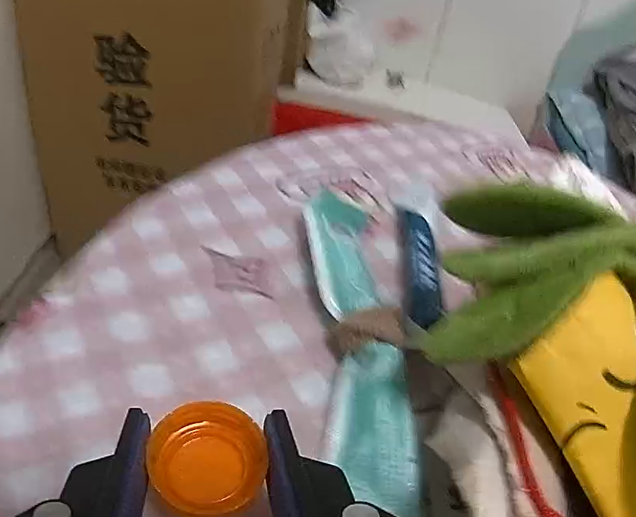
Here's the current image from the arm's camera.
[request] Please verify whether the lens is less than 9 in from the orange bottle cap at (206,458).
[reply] yes
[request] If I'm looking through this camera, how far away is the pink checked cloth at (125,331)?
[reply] approx. 6.1 in
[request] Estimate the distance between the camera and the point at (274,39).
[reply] approx. 33.7 in
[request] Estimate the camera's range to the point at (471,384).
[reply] approx. 5.2 in
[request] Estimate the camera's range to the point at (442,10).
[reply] approx. 48.6 in
